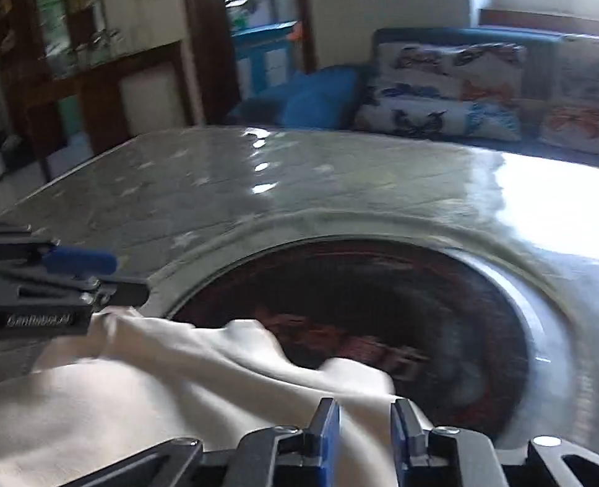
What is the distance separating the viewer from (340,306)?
288 millimetres

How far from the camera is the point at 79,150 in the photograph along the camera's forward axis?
3910mm

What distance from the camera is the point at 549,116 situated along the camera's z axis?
4.730 ft

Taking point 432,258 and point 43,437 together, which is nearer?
point 43,437

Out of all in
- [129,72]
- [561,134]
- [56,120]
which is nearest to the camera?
[561,134]

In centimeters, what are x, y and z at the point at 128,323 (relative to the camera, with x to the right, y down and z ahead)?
(-10.4, 4.5, 26.0)

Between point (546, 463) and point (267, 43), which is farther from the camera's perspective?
point (267, 43)

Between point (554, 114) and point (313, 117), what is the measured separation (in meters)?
0.86

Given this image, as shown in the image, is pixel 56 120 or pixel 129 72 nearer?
pixel 129 72

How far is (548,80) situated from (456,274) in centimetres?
154.9

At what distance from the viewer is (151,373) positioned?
233 millimetres

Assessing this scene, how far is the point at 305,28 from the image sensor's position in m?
2.12

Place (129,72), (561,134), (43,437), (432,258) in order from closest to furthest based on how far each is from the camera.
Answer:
(43,437), (432,258), (561,134), (129,72)

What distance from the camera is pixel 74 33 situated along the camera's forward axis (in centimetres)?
312.4

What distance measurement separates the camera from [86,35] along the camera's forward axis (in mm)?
3089

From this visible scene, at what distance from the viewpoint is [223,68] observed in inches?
108.24

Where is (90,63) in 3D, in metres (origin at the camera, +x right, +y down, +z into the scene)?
(-1.415, -1.217, 2.688)

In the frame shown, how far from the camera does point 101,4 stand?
109.60 inches

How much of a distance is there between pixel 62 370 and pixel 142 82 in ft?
9.90

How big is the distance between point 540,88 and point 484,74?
0.22 m

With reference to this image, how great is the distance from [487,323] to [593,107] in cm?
150.5

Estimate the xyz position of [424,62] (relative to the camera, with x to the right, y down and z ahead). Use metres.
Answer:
(0.461, -0.712, 1.647)

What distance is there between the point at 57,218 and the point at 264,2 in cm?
394.2
